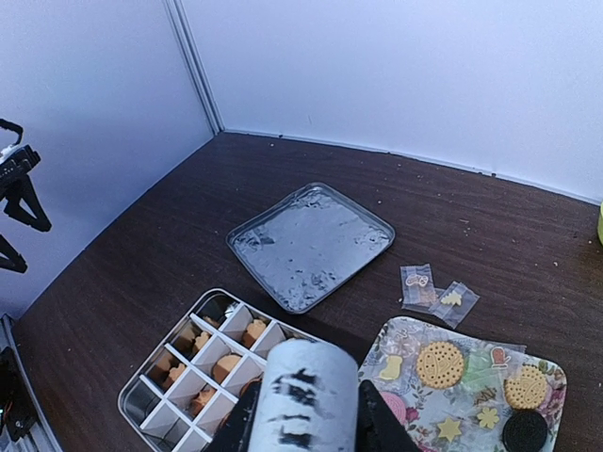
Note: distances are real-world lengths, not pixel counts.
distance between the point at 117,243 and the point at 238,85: 44.9 centimetres
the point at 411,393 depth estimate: 27.0 centimetres
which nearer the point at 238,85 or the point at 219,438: the point at 219,438
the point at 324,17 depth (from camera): 48.6 centimetres
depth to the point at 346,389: 7.1 centimetres
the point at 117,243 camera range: 54.7 centimetres
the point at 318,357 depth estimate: 7.5 centimetres
